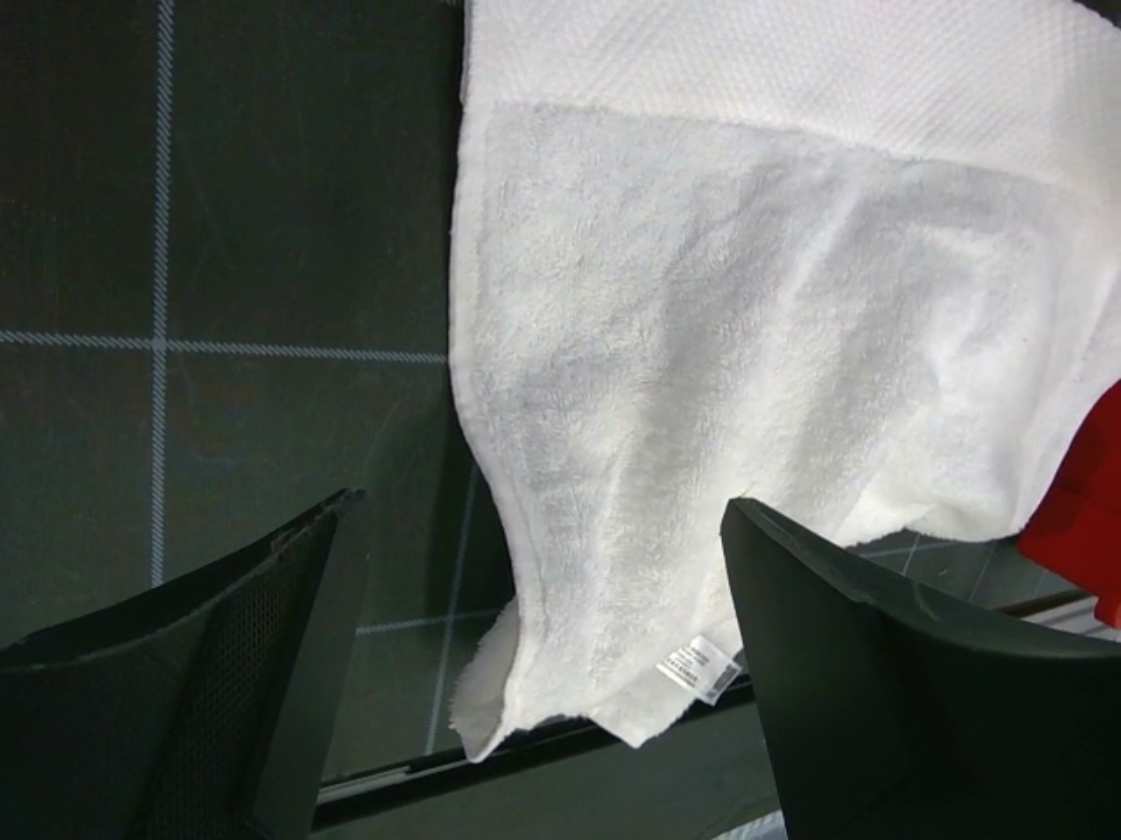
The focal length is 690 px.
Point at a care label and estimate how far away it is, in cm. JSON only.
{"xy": [697, 665], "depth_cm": 33.8}
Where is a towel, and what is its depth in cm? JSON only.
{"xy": [789, 249], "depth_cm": 25.8}
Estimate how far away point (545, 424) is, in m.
0.242
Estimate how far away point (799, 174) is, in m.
0.268
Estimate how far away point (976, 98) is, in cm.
29.2
